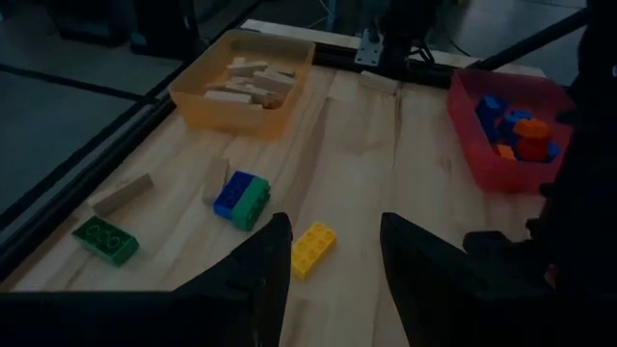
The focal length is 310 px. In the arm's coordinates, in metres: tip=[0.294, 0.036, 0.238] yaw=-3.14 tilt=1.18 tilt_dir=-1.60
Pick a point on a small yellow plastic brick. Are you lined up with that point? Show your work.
Small yellow plastic brick: pixel (315, 242)
Going straight down, the gripper lands: below the image
Gap right in the image ~ 0.010 m
Gap up in the image ~ 0.147 m
Image right, in the arm's axes = (cos(yaw), sin(yaw)) = (cos(-3.14), sin(-3.14)) = (-1.000, -0.002)
Image up, in the arm's axes = (-sin(yaw), cos(yaw)) = (0.002, -1.000)
Move = gap right * image right + gap up * image up = 0.010 * (-1.000, -0.002) + 0.147 * (0.002, -1.000) = (-0.010, -0.147) m
Goal = tip + move = (0.294, 0.036) + (-0.010, -0.147) = (0.284, -0.111) m
Distance to move = sqrt((-0.010)**2 + (-0.147)**2) = 0.147 m
Lined up (within 0.02 m)? 0.147 >= 0.02, so no
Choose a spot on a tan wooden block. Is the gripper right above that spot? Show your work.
Tan wooden block: pixel (108, 200)
Going straight down, the gripper lands: below the image
Gap right in the image ~ -0.247 m
Gap up in the image ~ 0.192 m
Image right, in the arm's axes = (cos(yaw), sin(yaw)) = (cos(-3.14), sin(-3.14)) = (-1.000, -0.002)
Image up, in the arm's axes = (-sin(yaw), cos(yaw)) = (0.002, -1.000)
Move = gap right * image right + gap up * image up = -0.247 * (-1.000, -0.002) + 0.192 * (0.002, -1.000) = (0.247, -0.192) m
Goal = tip + move = (0.294, 0.036) + (0.247, -0.192) = (0.541, -0.156) m
Distance to move = sqrt(0.247**2 + (-0.192)**2) = 0.313 m
Lined up (within 0.02 m)? 0.313 >= 0.02, so no
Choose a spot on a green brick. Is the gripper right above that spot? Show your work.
Green brick: pixel (106, 240)
Going straight down, the gripper lands: below the image
Gap right in the image ~ -0.223 m
Gap up in the image ~ 0.135 m
Image right, in the arm's axes = (cos(yaw), sin(yaw)) = (cos(-3.14), sin(-3.14)) = (-1.000, -0.002)
Image up, in the arm's axes = (-sin(yaw), cos(yaw)) = (0.002, -1.000)
Move = gap right * image right + gap up * image up = -0.223 * (-1.000, -0.002) + 0.135 * (0.002, -1.000) = (0.223, -0.135) m
Goal = tip + move = (0.294, 0.036) + (0.223, -0.135) = (0.517, -0.099) m
Distance to move = sqrt(0.223**2 + (-0.135)**2) = 0.261 m
Lined up (within 0.02 m)? 0.261 >= 0.02, so no
